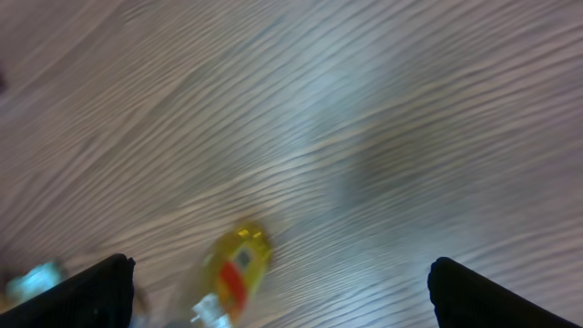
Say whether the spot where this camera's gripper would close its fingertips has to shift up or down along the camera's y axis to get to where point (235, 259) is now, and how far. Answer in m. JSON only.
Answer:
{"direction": "down", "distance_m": 0.051}

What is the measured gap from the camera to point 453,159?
0.271 meters

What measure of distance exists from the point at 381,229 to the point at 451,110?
130 millimetres

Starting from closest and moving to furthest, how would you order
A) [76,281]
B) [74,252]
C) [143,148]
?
[76,281], [143,148], [74,252]

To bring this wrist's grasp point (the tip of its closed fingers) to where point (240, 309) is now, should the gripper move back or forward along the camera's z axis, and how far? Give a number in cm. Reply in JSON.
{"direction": "forward", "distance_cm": 14.2}

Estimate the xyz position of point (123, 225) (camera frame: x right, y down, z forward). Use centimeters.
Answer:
(-20.4, 7.8, 36.3)

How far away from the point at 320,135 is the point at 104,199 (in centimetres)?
27.7

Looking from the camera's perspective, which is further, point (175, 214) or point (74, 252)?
point (74, 252)

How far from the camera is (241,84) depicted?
0.298 m

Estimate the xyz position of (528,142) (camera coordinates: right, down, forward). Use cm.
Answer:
(20.9, -1.7, 25.5)

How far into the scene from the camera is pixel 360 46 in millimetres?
269

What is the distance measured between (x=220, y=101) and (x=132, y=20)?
12.9cm

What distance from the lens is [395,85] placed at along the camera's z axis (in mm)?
269

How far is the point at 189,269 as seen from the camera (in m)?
0.355

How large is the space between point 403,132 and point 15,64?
0.450 m

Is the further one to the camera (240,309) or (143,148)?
(143,148)

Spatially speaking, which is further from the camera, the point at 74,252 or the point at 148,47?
the point at 74,252

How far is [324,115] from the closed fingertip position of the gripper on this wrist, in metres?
0.212

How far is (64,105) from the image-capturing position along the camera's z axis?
34.8 cm

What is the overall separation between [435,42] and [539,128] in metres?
0.116

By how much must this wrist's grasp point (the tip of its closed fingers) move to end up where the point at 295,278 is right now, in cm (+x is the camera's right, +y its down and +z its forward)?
(0.8, 9.4, 23.2)

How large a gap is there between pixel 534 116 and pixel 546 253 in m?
0.128

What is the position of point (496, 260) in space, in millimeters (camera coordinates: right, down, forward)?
(199, 93, 279)

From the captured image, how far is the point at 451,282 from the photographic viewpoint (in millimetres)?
83

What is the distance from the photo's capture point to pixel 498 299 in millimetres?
67

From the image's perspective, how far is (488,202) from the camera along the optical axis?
27.1cm

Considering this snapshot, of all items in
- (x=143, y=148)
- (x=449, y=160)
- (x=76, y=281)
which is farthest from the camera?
(x=143, y=148)
